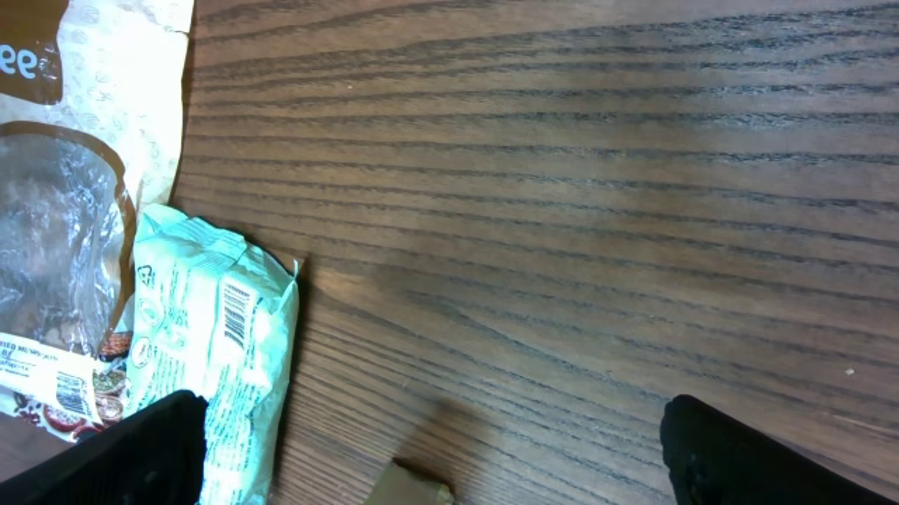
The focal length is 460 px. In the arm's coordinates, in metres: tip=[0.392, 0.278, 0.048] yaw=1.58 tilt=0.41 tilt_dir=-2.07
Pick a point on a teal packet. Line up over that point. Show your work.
Teal packet: pixel (217, 295)
Spot straight below the gripper: (507, 324)
Error right in the picture ≈ -0.104 m
Error up in the picture ≈ 0.001 m
Picture right, in the arm's axes = (cos(yaw), sin(yaw)) = (cos(1.58), sin(1.58)) = (-0.009, 1.000)
Picture up, in the arm's axes = (-sin(yaw), cos(yaw)) = (-1.000, -0.009)
Move = error right × picture right + error up × picture up = -0.104 × (-0.009, 1.000) + 0.001 × (-1.000, -0.009) = (0.000, -0.104) m
Goal = tip + move = (0.392, 0.278) + (0.000, -0.104) = (0.392, 0.174) m
Length of the move = √(0.000² + (-0.104)²) = 0.104 m
Lined up to begin with (within 0.02 m)? 0.104 ≥ 0.02, so no
